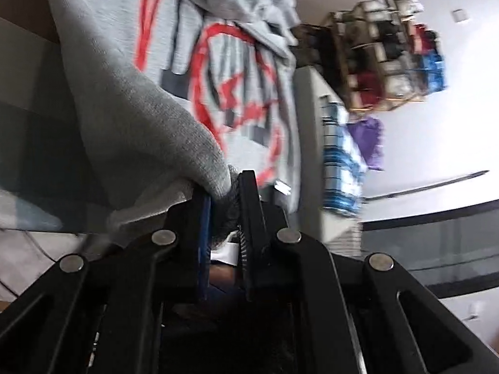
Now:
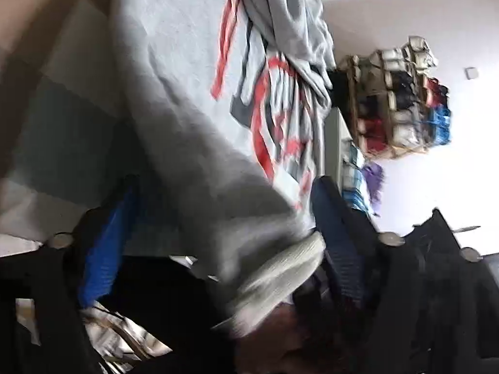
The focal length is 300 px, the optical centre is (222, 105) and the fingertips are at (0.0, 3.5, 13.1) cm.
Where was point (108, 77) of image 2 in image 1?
[18, 77]
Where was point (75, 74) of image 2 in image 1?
out of view
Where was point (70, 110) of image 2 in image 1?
out of view
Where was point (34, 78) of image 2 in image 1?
out of view
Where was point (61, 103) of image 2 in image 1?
out of view
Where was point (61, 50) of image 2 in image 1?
out of view
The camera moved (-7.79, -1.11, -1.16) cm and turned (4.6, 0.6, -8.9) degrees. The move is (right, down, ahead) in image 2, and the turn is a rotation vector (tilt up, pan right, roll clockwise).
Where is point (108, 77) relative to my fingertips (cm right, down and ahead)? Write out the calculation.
Same point in image 1: (18, 77)
Lens distortion: too large to triangulate
Depth ~ 20.5 cm
Right of the camera ~ -8.2 cm
Down from the camera ~ -2.0 cm
From the fingertips = (right, down, depth) - fingertips = (-8.2, -2.0, 20.5) - (0.0, 3.5, 13.1) = (-8.2, -5.5, 7.4) cm
Would the fingertips close on that exact spot? no
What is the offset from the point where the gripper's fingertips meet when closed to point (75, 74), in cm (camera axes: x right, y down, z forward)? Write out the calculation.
Same point in image 1: out of view, so can't triangulate
Depth ~ 18.2 cm
Right of the camera ~ -9.8 cm
Down from the camera ~ -2.0 cm
From the fingertips = (right, down, depth) - fingertips = (-9.8, -2.0, 18.2) - (0.0, 3.5, 13.1) = (-9.8, -5.5, 5.1) cm
Would the fingertips close on that exact spot? no
